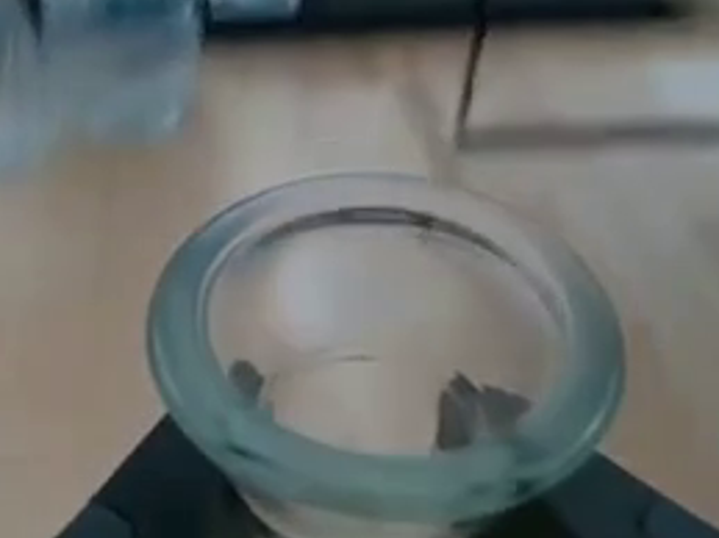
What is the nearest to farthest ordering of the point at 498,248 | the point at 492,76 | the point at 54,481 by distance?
the point at 498,248, the point at 54,481, the point at 492,76

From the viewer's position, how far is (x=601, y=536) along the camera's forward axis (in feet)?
0.23

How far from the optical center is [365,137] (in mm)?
439

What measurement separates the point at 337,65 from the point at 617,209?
0.18 meters

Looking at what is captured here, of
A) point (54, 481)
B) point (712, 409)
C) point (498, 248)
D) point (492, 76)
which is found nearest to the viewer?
point (498, 248)

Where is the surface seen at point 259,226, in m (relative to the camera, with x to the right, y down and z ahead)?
(-0.011, -0.005, 0.094)

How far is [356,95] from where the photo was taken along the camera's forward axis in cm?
47.3

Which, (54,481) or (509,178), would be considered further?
(509,178)

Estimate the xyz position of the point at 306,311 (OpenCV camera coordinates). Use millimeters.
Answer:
(-6, 5, 98)

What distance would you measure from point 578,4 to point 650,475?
33.9cm

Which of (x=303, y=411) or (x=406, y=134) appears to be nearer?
(x=303, y=411)

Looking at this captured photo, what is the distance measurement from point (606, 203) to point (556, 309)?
12.89 inches

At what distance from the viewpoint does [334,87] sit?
1.567ft

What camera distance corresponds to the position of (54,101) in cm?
41.3

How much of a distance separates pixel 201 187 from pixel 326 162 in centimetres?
6.0

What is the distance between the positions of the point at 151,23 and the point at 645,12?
0.30 meters

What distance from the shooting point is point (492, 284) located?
0.308 ft

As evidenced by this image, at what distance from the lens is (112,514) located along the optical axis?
71 mm

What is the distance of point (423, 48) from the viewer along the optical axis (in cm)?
52.0

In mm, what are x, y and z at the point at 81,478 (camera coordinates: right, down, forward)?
(-85, 64, 267)

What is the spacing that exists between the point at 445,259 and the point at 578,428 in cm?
2.7

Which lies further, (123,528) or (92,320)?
(92,320)

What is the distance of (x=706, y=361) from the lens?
1.069ft
